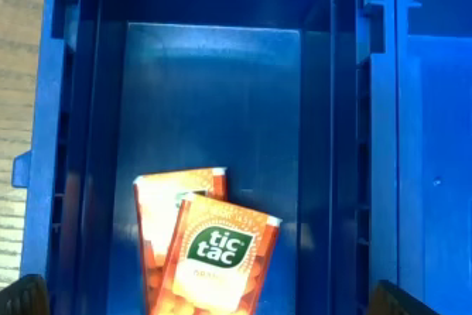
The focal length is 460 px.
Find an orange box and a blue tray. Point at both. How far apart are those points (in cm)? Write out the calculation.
Orange box: at (225, 236), depth ≈ 16.6 cm
Blue tray: at (240, 23), depth ≈ 20.1 cm
Offset in the image plane ≈ 8.7 cm
Depth offset = 20.1 - 16.6 = 3.5 cm
Total distance = sqrt(offset in the image plane^2 + depth offset^2) = sqrt(8.7^2 + 3.5^2) = 9.4 cm
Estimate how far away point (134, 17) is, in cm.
20.0
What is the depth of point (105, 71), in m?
0.173
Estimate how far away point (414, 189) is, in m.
0.121
